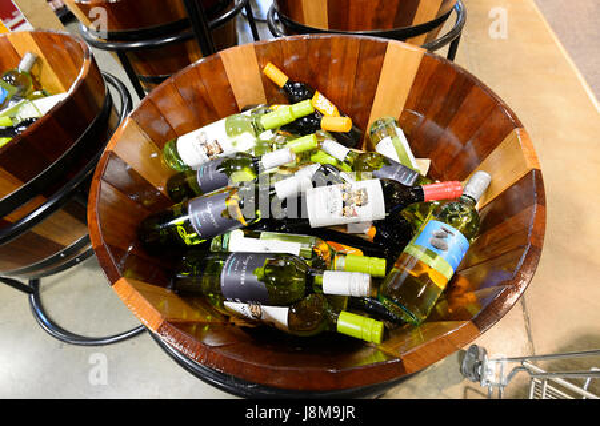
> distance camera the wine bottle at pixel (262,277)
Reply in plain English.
Looking through the camera, the wine bottle at pixel (262,277) is about 58.0 centimeters away.
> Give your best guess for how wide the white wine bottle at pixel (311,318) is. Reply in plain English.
The true width of the white wine bottle at pixel (311,318) is 6.8 centimeters.
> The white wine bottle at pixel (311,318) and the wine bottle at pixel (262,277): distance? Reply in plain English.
The straight-line distance between the white wine bottle at pixel (311,318) and the wine bottle at pixel (262,277) is 11.8 centimeters.
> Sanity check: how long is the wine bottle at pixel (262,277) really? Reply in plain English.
The overall length of the wine bottle at pixel (262,277) works out to 30.4 centimeters.
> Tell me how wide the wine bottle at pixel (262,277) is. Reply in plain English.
The breadth of the wine bottle at pixel (262,277) is about 7.7 centimeters.
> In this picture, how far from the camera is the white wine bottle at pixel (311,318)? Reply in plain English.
In this image, the depth of the white wine bottle at pixel (311,318) is roughly 63.3 centimeters.
